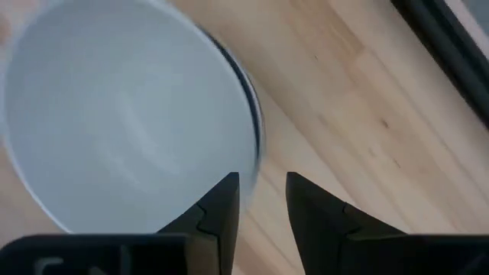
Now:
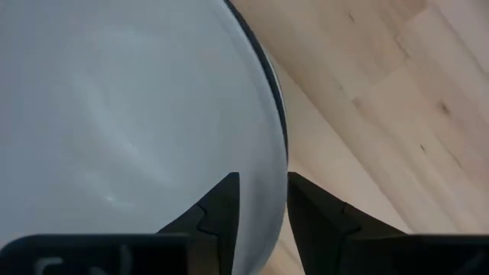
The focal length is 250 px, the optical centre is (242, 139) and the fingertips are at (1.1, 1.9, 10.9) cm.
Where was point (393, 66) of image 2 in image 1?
[346, 91]
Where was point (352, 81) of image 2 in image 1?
[318, 101]
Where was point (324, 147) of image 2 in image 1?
[297, 152]
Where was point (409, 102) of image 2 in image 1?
[359, 118]
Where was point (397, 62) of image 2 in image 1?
[349, 88]
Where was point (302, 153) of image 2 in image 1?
[279, 156]
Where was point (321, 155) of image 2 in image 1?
[294, 157]
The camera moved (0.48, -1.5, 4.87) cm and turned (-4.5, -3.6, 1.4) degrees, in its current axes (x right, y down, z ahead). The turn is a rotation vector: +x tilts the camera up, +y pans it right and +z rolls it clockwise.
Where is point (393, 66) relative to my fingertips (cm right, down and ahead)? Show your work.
Same point in image 1: (346, 91)
Lens distortion: small, but the parallax is too slight for a reliable depth
Depth by eye ≈ 17.4 cm
Right of the camera = (x - centre x) * depth / focal length = (393 - 242) * 17.4 / 250 = 10.5 cm
Down from the camera = (y - centre y) * depth / focal length = (66 - 139) * 17.4 / 250 = -5.1 cm
From the fingertips = (right, down, depth) - fingertips = (10.5, -5.1, 17.4) - (1.1, 1.9, 10.9) = (9.4, -7.0, 6.5) cm
Would the fingertips close on that exact spot? no
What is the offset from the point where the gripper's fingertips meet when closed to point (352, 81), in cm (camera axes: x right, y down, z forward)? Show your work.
Same point in image 1: (318, 101)
Lens distortion: small, but the parallax is too slight for a reliable depth
Depth by eye ≈ 18.1 cm
Right of the camera = (x - centre x) * depth / focal length = (352 - 242) * 18.1 / 250 = 8.0 cm
Down from the camera = (y - centre y) * depth / focal length = (81 - 139) * 18.1 / 250 = -4.2 cm
From the fingertips = (right, down, depth) - fingertips = (8.0, -4.2, 18.1) - (1.1, 1.9, 10.9) = (6.9, -6.1, 7.2) cm
Would the fingertips close on that exact spot? no
